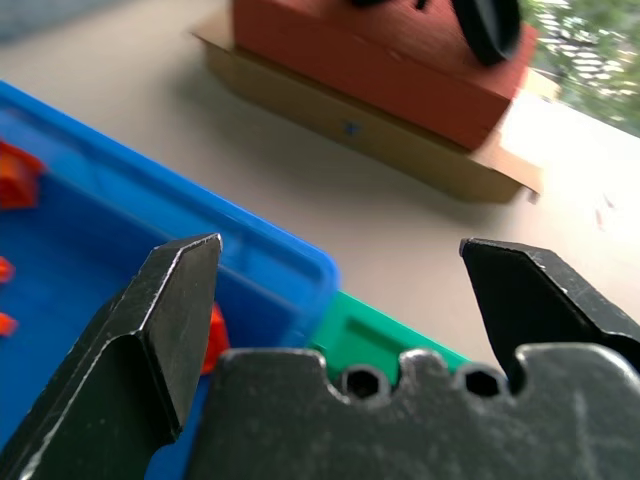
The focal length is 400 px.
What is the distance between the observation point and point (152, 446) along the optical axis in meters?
0.067

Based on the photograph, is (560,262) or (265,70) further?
(265,70)

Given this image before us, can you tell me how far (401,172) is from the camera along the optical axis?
0.334 meters

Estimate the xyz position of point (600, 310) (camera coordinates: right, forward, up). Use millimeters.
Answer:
(44, 61, -11)

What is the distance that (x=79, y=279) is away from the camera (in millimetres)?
225

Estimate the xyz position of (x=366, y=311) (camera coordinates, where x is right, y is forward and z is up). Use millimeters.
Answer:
(24, 188, -34)

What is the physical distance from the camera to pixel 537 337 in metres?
0.070

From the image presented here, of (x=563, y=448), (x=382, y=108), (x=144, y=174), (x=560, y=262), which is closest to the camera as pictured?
(x=563, y=448)

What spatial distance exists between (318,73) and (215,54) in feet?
0.291

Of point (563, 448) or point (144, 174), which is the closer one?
point (563, 448)

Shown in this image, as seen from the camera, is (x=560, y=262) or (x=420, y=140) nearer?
(x=560, y=262)

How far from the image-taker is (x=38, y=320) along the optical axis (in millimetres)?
213

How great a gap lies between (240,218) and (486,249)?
13.0cm

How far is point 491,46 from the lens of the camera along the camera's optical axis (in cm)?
26.3

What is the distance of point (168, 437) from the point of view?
0.229 ft

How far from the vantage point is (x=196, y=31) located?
0.314m

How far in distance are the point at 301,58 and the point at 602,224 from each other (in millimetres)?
291

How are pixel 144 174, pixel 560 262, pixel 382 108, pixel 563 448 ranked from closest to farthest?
pixel 563 448, pixel 560 262, pixel 144 174, pixel 382 108

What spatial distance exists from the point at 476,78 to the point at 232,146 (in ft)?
0.604

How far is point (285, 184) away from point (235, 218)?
4.49 inches

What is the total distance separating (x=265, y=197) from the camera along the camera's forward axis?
29.1 cm

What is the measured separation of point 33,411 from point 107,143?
0.187 metres

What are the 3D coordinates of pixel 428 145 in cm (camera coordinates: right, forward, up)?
(8.7, 30.2, 7.2)
